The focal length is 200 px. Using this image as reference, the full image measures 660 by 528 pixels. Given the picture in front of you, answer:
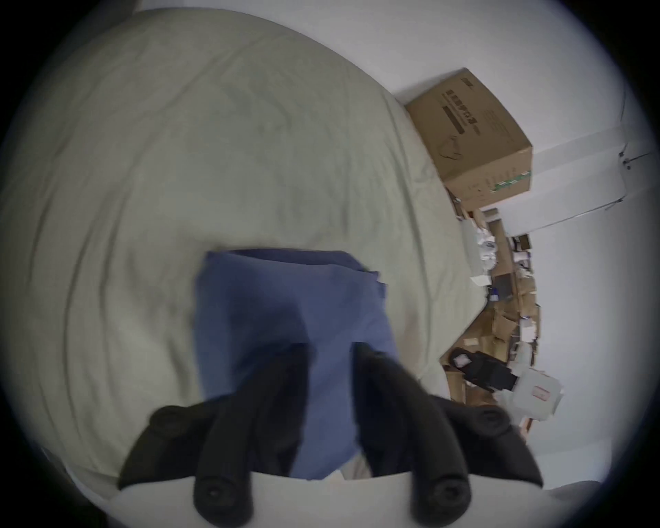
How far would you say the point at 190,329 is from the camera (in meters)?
0.119

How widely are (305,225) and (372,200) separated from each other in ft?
0.487

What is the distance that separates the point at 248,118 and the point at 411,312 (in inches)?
14.88

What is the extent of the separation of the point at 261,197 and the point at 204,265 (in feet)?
0.291

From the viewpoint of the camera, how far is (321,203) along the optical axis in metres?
0.232

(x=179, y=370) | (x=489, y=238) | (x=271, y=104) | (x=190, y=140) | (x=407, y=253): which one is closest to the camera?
(x=179, y=370)

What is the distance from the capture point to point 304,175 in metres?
0.225

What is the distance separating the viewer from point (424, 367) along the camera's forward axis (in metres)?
0.303

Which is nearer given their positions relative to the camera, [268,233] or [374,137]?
[268,233]

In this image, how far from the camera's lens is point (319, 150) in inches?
10.04

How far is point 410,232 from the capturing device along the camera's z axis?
0.365 meters

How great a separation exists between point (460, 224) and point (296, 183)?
849 millimetres

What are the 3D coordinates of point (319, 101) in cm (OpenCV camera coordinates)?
(-2.0, -31.8, 29.5)

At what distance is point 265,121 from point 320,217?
0.154m

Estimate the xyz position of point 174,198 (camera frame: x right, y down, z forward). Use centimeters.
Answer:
(-13.5, -5.8, 12.8)

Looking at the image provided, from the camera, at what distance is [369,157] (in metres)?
0.341

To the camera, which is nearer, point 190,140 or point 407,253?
point 190,140

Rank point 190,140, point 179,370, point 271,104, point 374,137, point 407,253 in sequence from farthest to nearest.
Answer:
point 374,137 → point 407,253 → point 271,104 → point 190,140 → point 179,370

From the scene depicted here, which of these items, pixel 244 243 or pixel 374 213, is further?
pixel 374 213

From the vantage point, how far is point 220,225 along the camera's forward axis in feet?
0.497

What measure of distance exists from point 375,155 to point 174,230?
381 mm

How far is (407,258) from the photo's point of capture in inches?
13.12

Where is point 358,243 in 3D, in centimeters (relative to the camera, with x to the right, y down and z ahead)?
(3.8, -2.8, 25.7)
